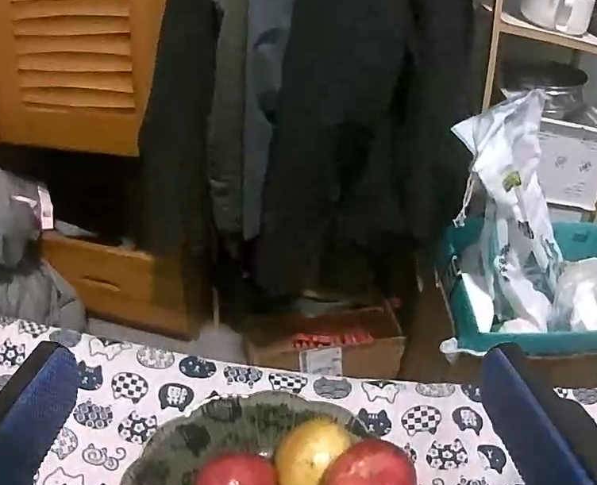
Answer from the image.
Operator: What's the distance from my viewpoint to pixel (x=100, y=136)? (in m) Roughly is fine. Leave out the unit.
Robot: 0.77
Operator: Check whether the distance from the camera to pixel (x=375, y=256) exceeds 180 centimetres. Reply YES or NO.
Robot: NO
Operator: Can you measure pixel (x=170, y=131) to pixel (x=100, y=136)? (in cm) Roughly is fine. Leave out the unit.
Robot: 19
